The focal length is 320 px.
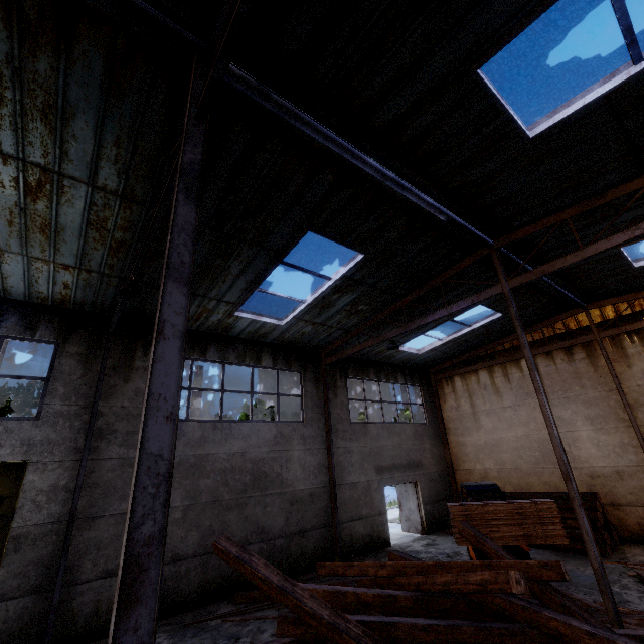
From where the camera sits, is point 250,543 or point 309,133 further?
point 250,543

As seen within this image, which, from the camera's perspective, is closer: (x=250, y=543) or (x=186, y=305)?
(x=186, y=305)

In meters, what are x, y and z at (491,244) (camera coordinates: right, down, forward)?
(4.69, -2.16, 8.90)

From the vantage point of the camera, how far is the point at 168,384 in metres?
2.62

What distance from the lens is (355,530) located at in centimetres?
1234

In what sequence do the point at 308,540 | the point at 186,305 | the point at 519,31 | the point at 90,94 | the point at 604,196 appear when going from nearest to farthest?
the point at 186,305 < the point at 519,31 < the point at 90,94 < the point at 604,196 < the point at 308,540

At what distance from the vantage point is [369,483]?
44.4 ft

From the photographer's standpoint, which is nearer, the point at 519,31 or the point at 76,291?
the point at 519,31

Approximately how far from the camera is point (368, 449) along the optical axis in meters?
14.1

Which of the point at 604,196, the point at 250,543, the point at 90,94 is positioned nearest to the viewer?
the point at 90,94

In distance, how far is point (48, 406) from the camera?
822 cm

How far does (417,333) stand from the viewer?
1408 centimetres

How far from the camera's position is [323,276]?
9555 millimetres

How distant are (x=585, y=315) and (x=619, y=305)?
3.75ft

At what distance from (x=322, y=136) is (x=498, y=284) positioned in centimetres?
606

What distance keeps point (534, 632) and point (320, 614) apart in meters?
3.02

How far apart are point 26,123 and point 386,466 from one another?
50.5 feet

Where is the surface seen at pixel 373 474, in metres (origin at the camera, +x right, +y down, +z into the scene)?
(2.23, 6.55, 13.83)

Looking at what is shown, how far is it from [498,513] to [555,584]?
2.38 meters

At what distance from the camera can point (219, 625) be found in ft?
25.1

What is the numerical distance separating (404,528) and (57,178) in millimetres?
17943

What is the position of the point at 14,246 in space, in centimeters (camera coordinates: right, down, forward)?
(-668, -165, 700)

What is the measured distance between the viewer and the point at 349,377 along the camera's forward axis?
15039 millimetres
